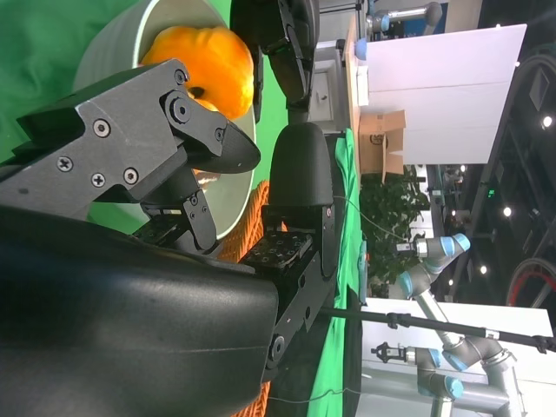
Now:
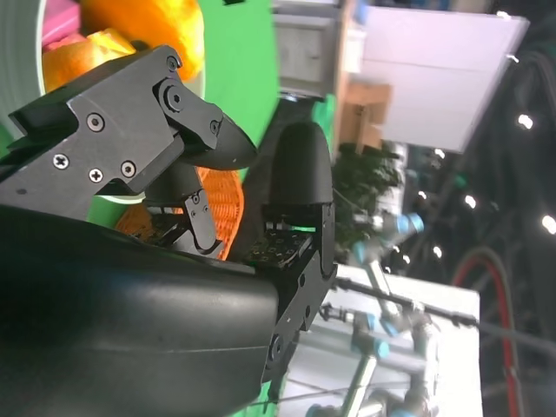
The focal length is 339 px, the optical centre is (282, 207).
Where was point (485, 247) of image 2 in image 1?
[536, 258]
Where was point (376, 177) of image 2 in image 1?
[404, 203]
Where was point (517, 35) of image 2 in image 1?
[518, 41]
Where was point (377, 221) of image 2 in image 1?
[421, 247]
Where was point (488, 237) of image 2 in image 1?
[535, 246]
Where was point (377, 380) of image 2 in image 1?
out of view
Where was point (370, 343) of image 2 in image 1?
[440, 383]
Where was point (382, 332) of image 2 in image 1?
[450, 368]
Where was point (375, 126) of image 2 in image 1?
[395, 153]
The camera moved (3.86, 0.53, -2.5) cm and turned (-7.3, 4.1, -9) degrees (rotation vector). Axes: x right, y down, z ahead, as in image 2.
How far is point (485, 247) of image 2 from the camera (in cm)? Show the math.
In image 1: (536, 258)
Lens distortion: small
Without the rotation = (536, 258) rotated by (7.3, -4.1, 9) degrees = (489, 248)
Shift in x = 489 - 485 = 4 px, too small to triangulate
Depth ≈ 485.1 cm
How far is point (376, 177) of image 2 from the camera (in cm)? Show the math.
In image 1: (404, 203)
Lens distortion: small
Without the rotation = (404, 203) rotated by (7.3, -4.1, 9) degrees = (380, 177)
Shift in x = 380 - 376 = 4 px, too small to triangulate
Depth ≈ 470.2 cm
